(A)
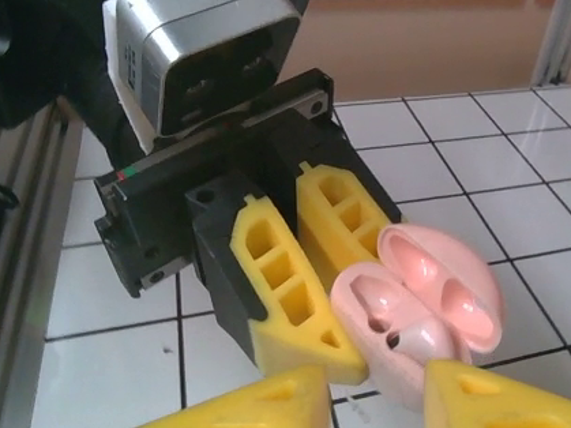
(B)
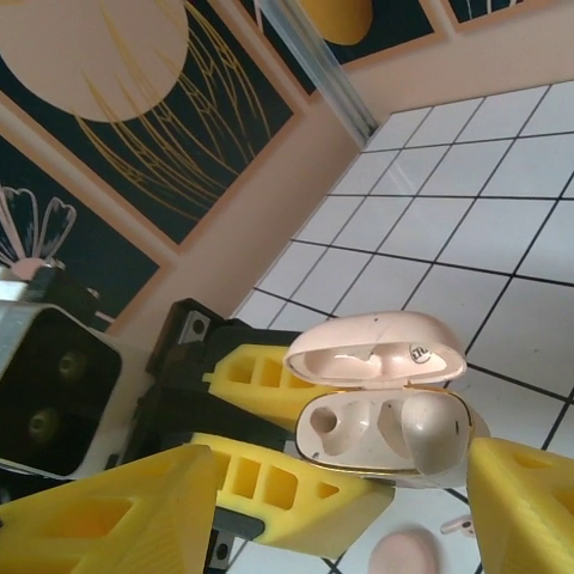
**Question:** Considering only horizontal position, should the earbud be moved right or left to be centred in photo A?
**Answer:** left

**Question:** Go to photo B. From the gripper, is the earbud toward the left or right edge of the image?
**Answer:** right

